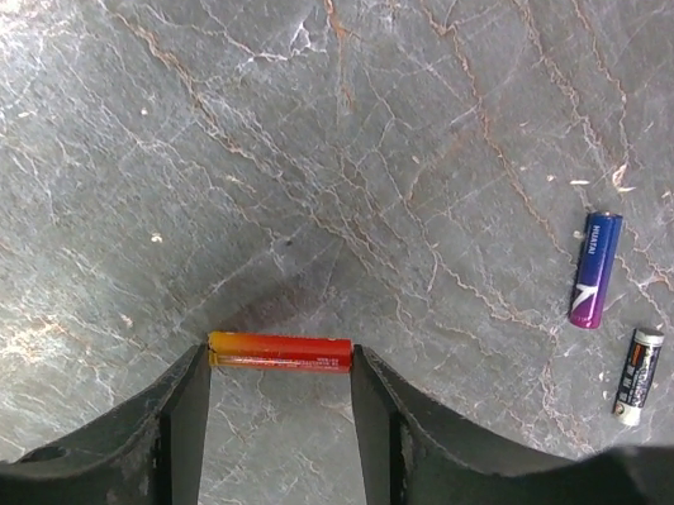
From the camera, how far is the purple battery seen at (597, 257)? I'd say 17.8 cm.
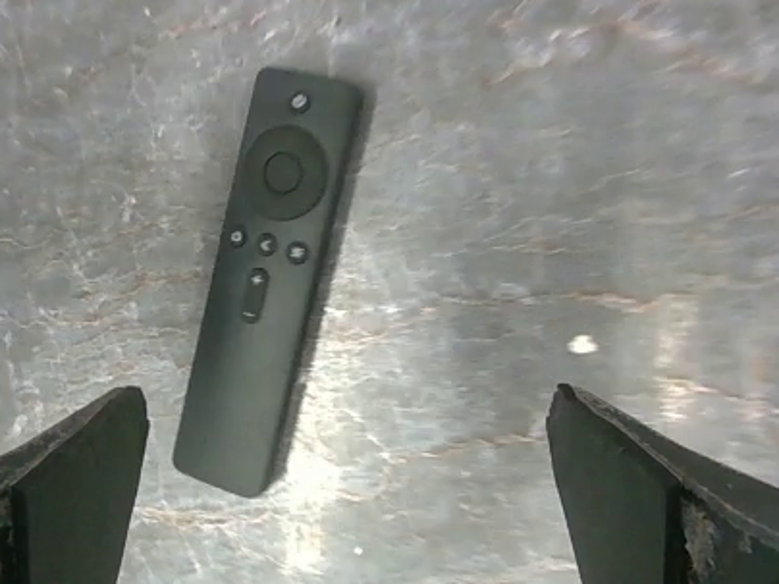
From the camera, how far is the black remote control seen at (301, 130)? I'd say 25.4 cm.
